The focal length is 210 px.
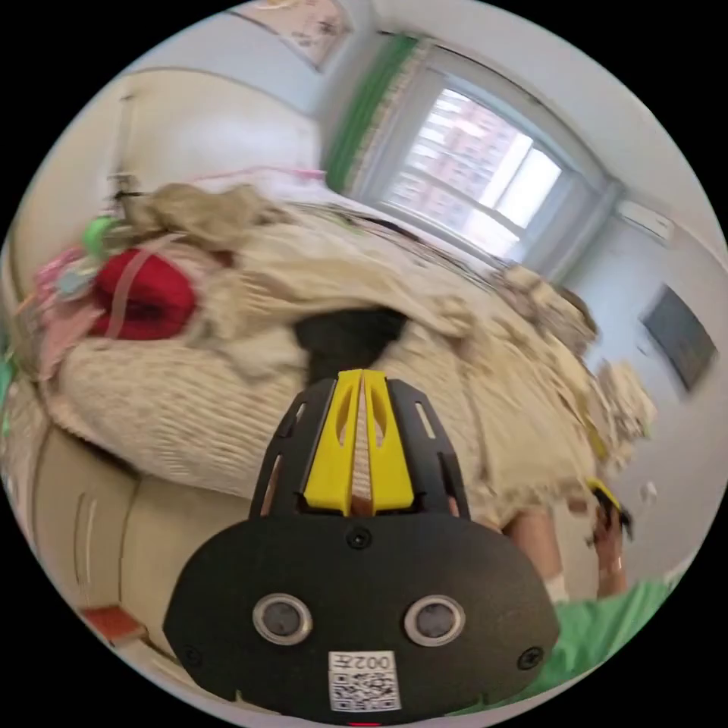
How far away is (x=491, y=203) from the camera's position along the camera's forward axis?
1741 millimetres

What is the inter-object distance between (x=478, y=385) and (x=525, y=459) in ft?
0.576

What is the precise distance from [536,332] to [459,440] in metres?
1.017

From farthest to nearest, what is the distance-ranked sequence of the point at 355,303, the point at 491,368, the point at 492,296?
the point at 492,296
the point at 491,368
the point at 355,303

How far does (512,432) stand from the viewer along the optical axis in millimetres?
336

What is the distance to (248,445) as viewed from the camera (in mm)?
207

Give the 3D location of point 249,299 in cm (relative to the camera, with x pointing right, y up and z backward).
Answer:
(-15.5, 9.3, -24.5)

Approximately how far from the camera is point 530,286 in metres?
0.908

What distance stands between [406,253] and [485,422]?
0.784 meters

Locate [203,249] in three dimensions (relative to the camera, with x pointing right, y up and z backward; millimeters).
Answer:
(-265, 195, -248)

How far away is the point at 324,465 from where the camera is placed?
7.0cm

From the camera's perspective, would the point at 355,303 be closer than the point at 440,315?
Yes

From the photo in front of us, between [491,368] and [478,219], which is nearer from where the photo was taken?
[491,368]

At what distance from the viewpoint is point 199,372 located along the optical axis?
0.666 ft

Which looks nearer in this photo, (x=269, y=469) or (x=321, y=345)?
(x=269, y=469)

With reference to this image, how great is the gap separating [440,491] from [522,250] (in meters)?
3.049

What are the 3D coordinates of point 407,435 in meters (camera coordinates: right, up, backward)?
(0.015, -0.025, -0.081)

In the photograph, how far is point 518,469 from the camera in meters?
0.301

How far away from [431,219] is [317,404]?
2630 millimetres

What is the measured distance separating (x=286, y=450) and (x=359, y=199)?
7.755 feet

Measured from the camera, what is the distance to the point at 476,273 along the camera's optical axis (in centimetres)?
104.3

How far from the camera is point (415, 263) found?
2.625ft

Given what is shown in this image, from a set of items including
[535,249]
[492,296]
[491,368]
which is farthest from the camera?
[535,249]
